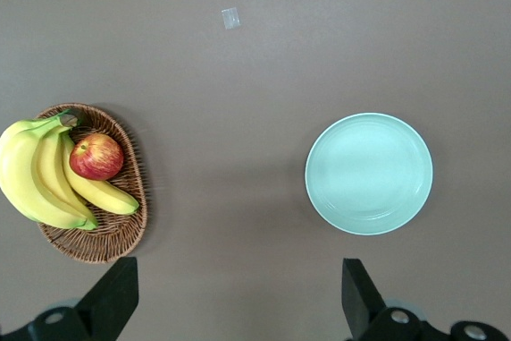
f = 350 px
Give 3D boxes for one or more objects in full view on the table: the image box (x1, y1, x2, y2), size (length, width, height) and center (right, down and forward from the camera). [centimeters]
turquoise plate: [305, 113, 432, 235], [19.2, 19.1, 2.0], [17.8, 0.6, 55.5] cm

